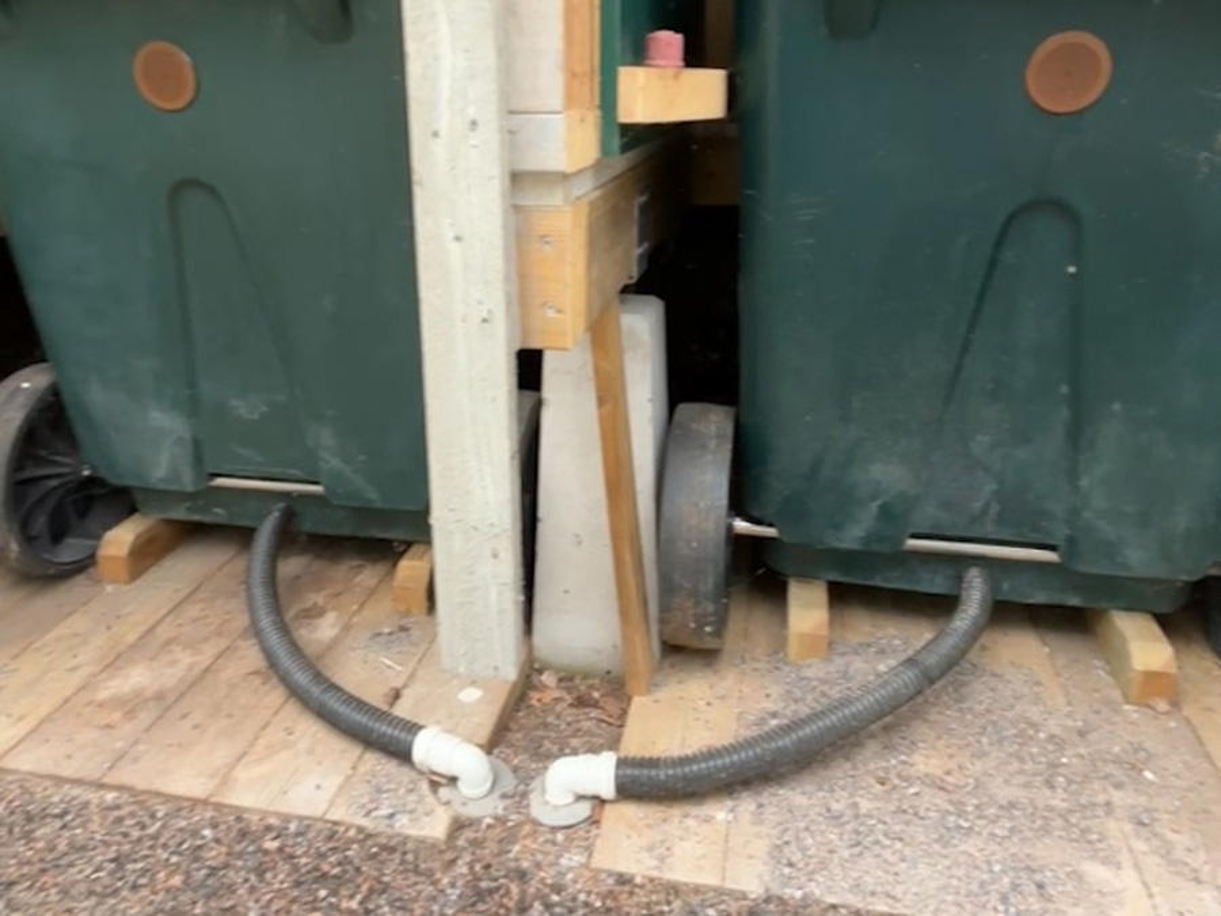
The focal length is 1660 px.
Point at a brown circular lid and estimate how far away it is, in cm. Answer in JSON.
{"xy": [1068, 72], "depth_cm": 174.8}
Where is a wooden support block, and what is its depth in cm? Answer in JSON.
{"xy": [623, 501], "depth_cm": 189.8}
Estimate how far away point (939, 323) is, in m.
1.885
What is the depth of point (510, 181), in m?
1.679
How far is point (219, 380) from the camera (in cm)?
208.8
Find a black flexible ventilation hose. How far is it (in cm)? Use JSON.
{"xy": [816, 722], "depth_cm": 181.4}
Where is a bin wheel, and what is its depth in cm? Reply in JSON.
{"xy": [695, 527], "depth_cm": 195.2}
